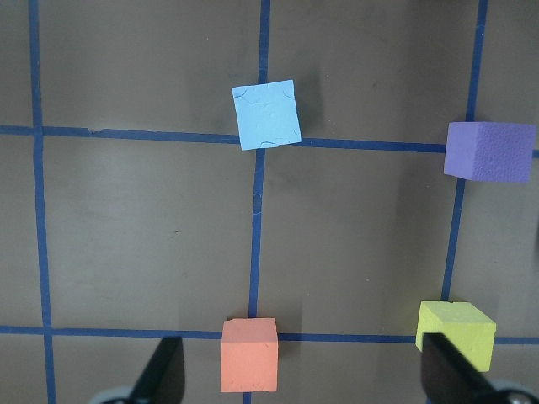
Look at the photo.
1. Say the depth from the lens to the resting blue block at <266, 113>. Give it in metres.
Approximately 0.375 metres.
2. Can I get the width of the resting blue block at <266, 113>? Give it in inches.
Just about 2.2 inches.
